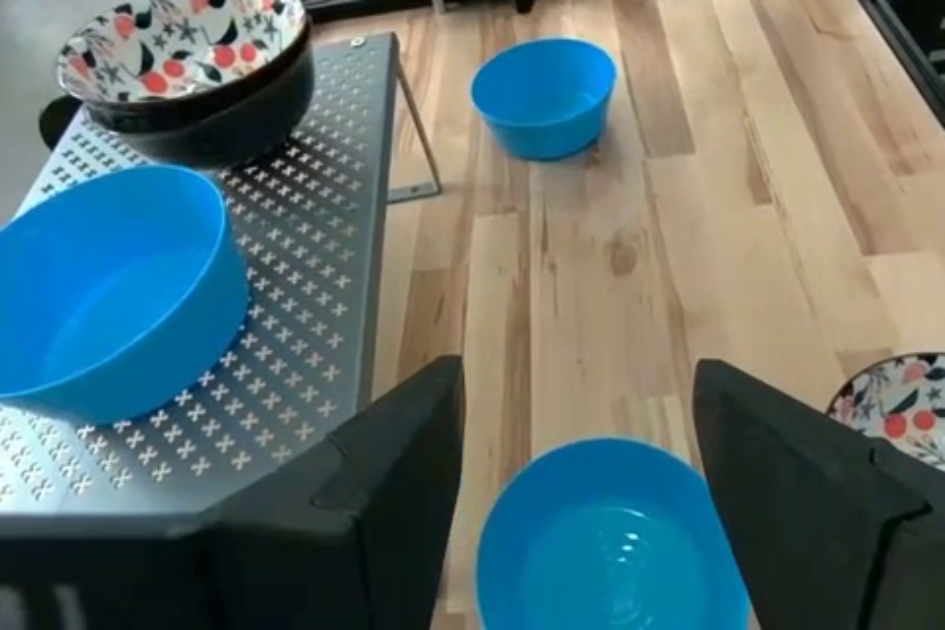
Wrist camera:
(1) find the forward offset of the blue bowl at <611, 536> from the fingertips along the tool axis
Measure in inches. Reply in plain English.
Solution: Something like 6.5 in.
(2) Left/right offset of the blue bowl at <611, 536> with respect to the end effector? Measure in inches. Reply in plain English.
Solution: Maybe 1.2 in right.
(3) Am I supposed to move up or down in my camera frame to point at the blue bowl at <611, 536>? Reply in plain English.
Solution: It's down.
